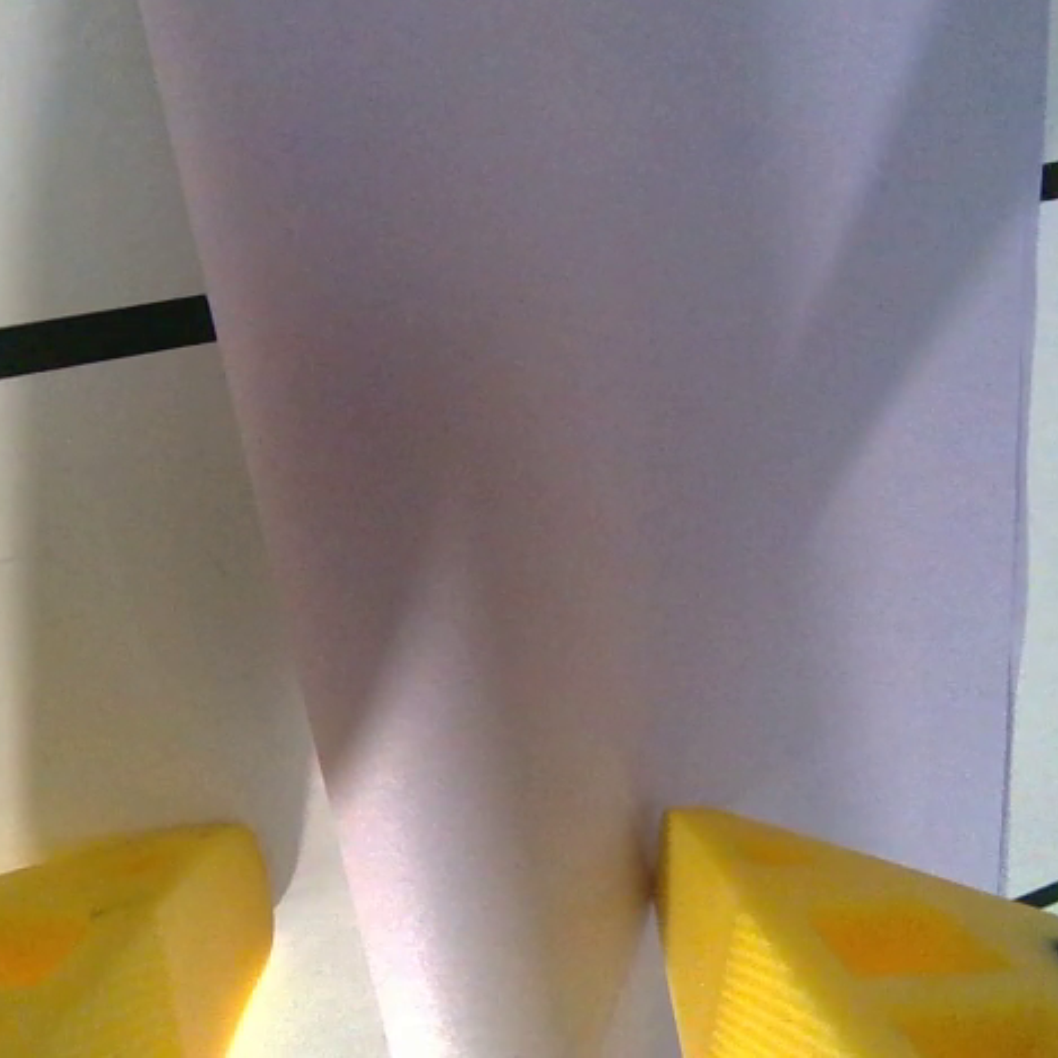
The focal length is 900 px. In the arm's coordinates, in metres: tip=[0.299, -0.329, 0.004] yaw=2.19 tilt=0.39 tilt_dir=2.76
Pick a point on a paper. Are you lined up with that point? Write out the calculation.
Paper: pixel (614, 427)
Where the gripper would land: (442, 846)
Gap right in the image ~ 0.017 m
Gap up in the image ~ 0.043 m
Image right, in the arm's axes = (cos(yaw), sin(yaw)) = (cos(2.19), sin(2.19)) = (-0.580, 0.814)
Image up, in the arm's axes = (-sin(yaw), cos(yaw)) = (-0.814, -0.580)
Move = gap right * image right + gap up * image up = 0.017 * (-0.580, 0.814) + 0.043 * (-0.814, -0.580) = (-0.045, -0.011) m
Goal = tip + move = (0.299, -0.329) + (-0.045, -0.011) = (0.254, -0.340) m
Length of the move = sqrt((-0.045)**2 + (-0.011)**2) = 0.046 m
Lined up (within 0.02 m)? 0.046 >= 0.02, so no
